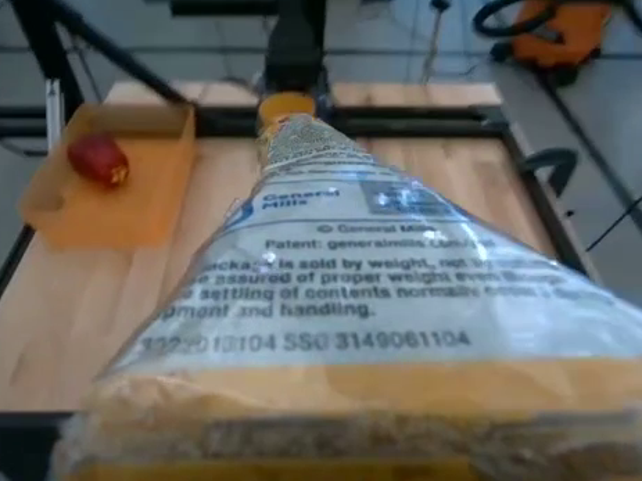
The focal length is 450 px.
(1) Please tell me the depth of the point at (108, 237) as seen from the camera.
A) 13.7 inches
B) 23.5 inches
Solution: B
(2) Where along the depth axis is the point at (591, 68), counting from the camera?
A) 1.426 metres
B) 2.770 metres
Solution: B
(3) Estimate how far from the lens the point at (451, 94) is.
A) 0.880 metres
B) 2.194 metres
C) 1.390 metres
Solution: A
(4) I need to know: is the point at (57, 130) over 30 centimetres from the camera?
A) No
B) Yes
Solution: B
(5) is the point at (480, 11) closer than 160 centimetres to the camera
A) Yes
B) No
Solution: B
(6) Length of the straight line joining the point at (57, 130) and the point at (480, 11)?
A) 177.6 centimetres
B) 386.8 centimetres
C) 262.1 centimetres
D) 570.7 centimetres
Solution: C
